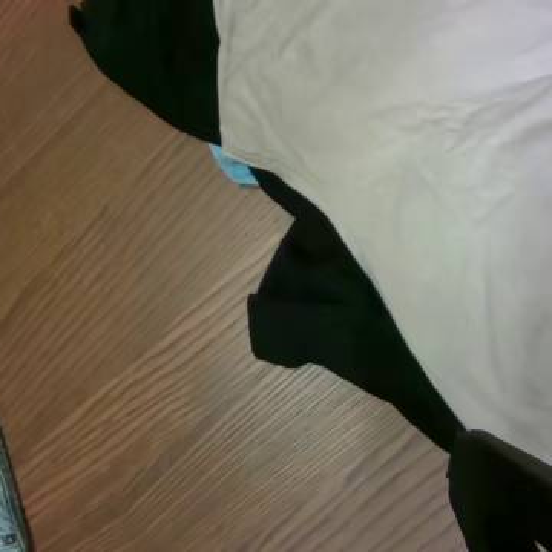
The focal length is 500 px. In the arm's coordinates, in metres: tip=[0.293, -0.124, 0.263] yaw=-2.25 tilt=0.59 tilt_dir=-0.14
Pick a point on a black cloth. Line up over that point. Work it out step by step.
Black cloth: at (321, 322)
Spot straight below the gripper: (338, 351)
Offset right in the image ≈ -0.011 m
Offset up in the image ≈ 0.018 m
Image right, in the arm's axes = (cos(yaw), sin(yaw)) = (cos(-2.25), sin(-2.25)) = (-0.628, -0.778)
Image up, in the arm's axes = (-sin(yaw), cos(yaw)) = (0.778, -0.628)
Move = offset right × image right + offset up × image up = -0.011 × (-0.628, -0.778) + 0.018 × (0.778, -0.628) = (0.021, -0.003) m
New position = tip + move = (0.293, -0.124) + (0.021, -0.003) = (0.314, -0.127) m
Length of the move = √(0.021² + (-0.003)²) = 0.021 m
Lined up before the move (within 0.02 m)? 0.021 ≥ 0.02, so no
